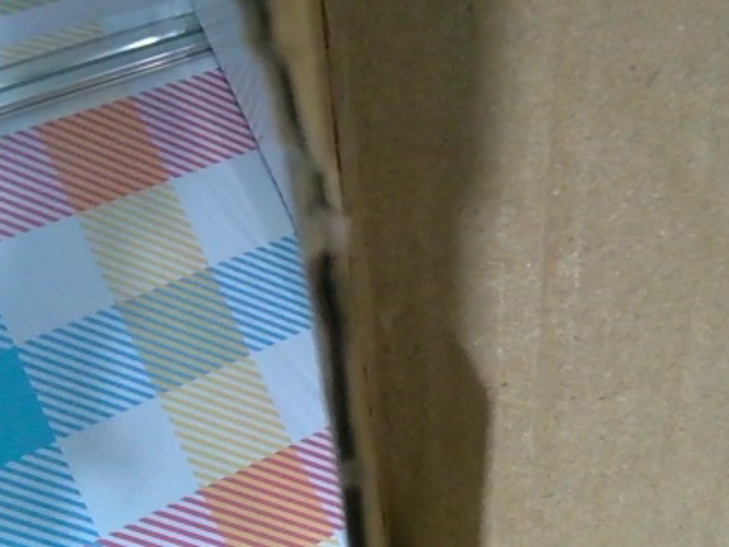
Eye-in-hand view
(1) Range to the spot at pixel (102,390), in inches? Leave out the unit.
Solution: 23.9
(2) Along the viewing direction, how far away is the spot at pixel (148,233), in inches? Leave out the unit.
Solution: 25.5
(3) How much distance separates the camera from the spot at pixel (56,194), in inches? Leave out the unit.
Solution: 25.1
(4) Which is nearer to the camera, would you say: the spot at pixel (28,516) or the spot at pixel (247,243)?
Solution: spot at pixel (28,516)
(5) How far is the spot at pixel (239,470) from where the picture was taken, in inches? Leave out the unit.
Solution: 24.3
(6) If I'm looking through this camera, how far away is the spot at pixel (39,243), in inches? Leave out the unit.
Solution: 24.6
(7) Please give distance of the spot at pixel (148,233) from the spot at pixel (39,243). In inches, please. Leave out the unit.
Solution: 3.5
